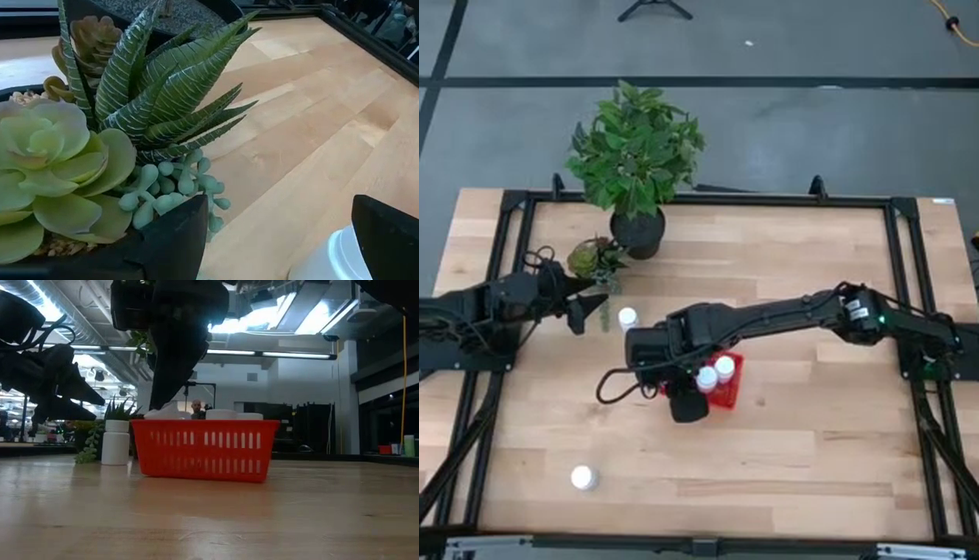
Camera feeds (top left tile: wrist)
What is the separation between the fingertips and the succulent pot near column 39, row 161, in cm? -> 8.4
